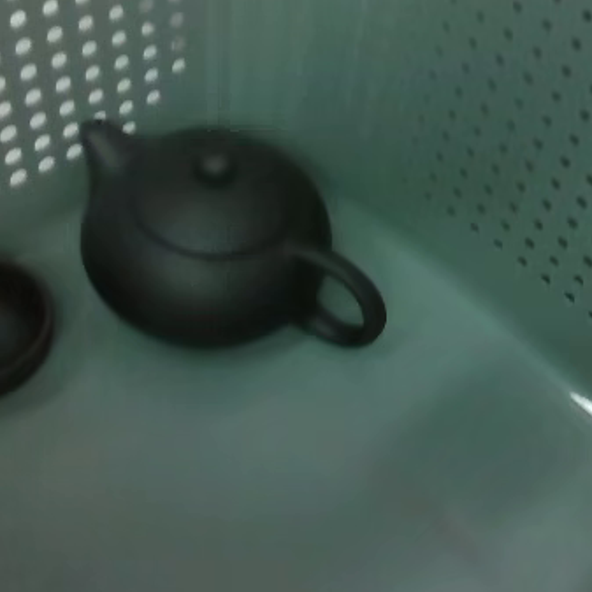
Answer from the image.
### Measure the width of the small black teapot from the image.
About 7.9 centimeters

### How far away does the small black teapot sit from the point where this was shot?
About 32.4 centimeters

